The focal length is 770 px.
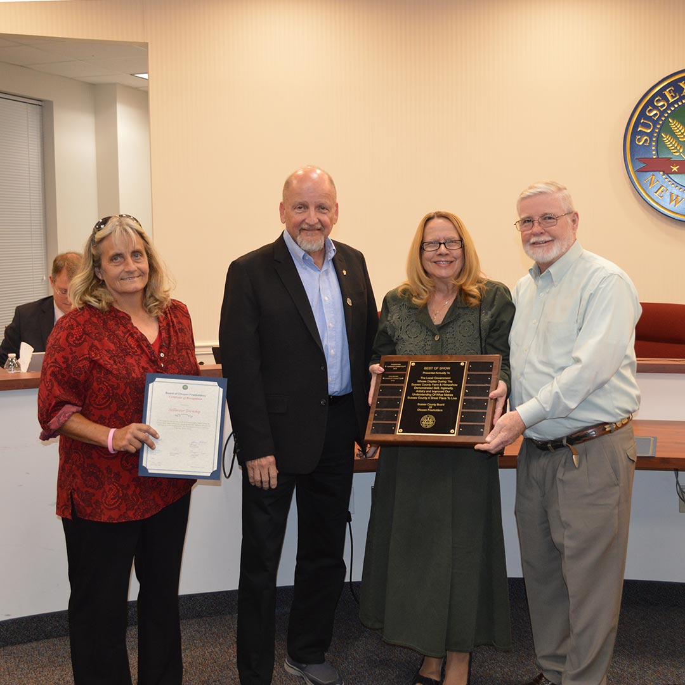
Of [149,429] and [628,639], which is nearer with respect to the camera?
[149,429]

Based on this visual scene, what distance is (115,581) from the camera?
2.21 metres

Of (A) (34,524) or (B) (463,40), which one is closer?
(A) (34,524)

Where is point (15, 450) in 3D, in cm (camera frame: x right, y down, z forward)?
(-128, 42, 301)

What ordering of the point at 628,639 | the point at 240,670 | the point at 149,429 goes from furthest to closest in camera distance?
the point at 628,639 → the point at 240,670 → the point at 149,429

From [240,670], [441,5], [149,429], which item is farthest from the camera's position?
[441,5]

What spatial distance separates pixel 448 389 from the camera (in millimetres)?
2422

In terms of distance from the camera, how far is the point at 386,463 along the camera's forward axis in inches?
104

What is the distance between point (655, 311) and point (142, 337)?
3.15 metres

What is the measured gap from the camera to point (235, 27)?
501 cm

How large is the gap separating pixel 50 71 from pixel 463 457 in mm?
6302

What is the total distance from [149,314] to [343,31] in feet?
11.4

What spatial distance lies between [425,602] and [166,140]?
11.8ft

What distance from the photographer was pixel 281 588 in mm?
3496

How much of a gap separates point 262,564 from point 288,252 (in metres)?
1.05

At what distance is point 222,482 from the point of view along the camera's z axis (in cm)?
331

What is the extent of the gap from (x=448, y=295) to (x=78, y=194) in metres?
5.93

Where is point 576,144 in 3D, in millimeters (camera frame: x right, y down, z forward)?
(1582, -1337, 5215)

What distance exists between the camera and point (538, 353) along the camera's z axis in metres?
2.41

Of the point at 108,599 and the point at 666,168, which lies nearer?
the point at 108,599

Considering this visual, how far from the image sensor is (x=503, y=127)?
205 inches

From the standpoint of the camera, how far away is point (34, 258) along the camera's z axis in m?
7.32

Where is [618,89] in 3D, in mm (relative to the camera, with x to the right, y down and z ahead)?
(1846, -1697, 5160)
